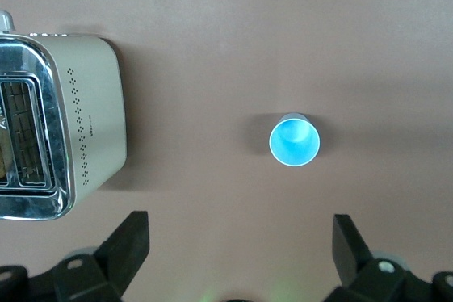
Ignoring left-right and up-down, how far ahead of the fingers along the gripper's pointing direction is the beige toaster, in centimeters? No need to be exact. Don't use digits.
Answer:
twenty-three centimetres
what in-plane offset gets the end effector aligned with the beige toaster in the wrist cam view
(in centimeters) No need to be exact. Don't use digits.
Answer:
left twenty-four centimetres; up three centimetres
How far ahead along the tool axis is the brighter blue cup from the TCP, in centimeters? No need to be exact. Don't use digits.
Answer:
thirty-nine centimetres
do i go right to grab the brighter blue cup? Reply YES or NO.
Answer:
YES
